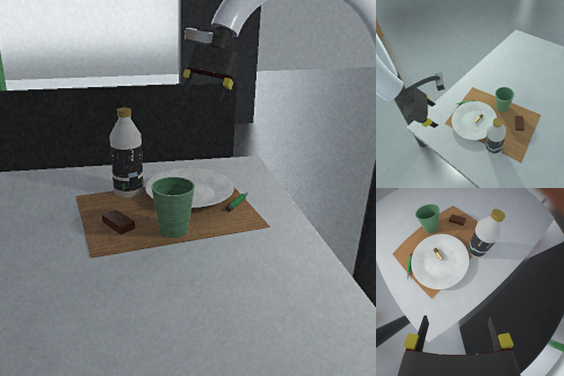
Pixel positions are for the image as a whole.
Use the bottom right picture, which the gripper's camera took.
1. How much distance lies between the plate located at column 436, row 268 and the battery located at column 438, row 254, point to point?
Looks like 49 mm.
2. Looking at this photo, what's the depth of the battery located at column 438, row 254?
The battery located at column 438, row 254 sits about 300 mm away.
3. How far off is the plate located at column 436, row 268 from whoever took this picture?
Close to 307 mm.
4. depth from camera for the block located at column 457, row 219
About 330 mm from the camera.
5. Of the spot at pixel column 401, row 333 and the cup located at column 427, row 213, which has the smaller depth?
the cup located at column 427, row 213
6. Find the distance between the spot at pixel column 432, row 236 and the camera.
Roughly 299 mm from the viewpoint.
